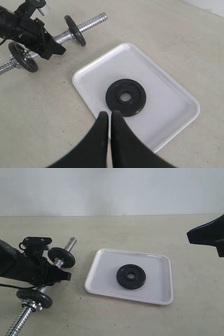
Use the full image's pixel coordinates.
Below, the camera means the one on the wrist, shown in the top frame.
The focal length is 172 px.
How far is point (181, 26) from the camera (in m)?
0.509
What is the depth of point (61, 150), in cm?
35.2
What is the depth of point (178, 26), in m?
0.510
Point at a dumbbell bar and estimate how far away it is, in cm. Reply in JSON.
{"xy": [91, 21], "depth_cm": 44.8}
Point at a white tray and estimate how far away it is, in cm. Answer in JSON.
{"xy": [165, 104], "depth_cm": 38.2}
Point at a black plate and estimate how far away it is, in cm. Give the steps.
Location: (113, 96)
Endpoints: (108, 88), (144, 105)
Apparent span = √((144 − 108)² + (105 − 88)²) = 40 px
Real span ≈ 9.0 cm
Distance from the camera = focal length × real span ÷ apparent span = 172 × 9.0 ÷ 40 = 38.7 cm
